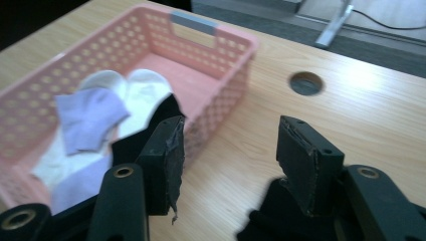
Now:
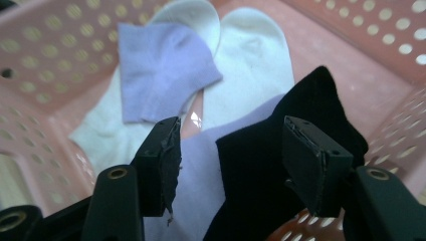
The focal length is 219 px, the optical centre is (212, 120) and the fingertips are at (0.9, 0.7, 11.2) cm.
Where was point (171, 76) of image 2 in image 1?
[94, 120]
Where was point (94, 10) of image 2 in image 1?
[37, 91]
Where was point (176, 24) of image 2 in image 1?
[96, 88]
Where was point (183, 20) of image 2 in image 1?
[101, 85]
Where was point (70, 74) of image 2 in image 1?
[26, 133]
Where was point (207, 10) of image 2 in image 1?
[115, 76]
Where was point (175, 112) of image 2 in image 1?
[98, 140]
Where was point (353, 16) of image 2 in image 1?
[202, 60]
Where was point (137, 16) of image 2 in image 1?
[67, 89]
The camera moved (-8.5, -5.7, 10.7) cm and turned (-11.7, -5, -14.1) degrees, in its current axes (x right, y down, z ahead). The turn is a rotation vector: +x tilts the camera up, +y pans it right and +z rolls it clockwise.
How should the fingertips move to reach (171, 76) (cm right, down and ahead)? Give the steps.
In image 1: (94, 120)
Lens distortion: small
With the camera's turn undone = (94, 120) rotated by (11.7, 5, 14.1) degrees = (123, 49)
Parallax in x = 123 - 171 = -48 px
Pixels from centre = 123 - 212 = -89 px
Depth = (focal length * move right - pixels from centre * move ahead) / parallax = (219 * (-8.5) - (-89) * 10.7) / (-48) = (-1861.5 - (-952.3)) / (-48) = -909.2 / (-48) = 18.9 cm
Right of the camera = (x - centre x) * depth / focal length = (171 - 212) * 18.9 / 219 = -3.5 cm
Down from the camera = (y - centre y) * depth / focal length = (76 - 120) * 18.9 / 219 = -3.8 cm
Offset = (right, down, depth) - fingertips = (-3.5, -3.8, 18.9) - (0.9, 0.7, 11.2) = (-4.4, -4.5, 7.7) cm
Between the fingers? no
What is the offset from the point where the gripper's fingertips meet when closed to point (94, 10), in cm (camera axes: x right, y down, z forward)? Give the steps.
In image 1: (37, 91)
Lens distortion: small, but the shift is too small to rely on once the turn is undone
Depth ≈ 15.7 cm
Right of the camera = (x - centre x) * depth / focal length = (94 - 212) * 15.7 / 219 = -8.5 cm
Down from the camera = (y - centre y) * depth / focal length = (10 - 120) * 15.7 / 219 = -7.9 cm
Offset = (right, down, depth) - fingertips = (-8.5, -7.9, 15.7) - (0.9, 0.7, 11.2) = (-9.4, -8.6, 4.5) cm
Between the fingers? no
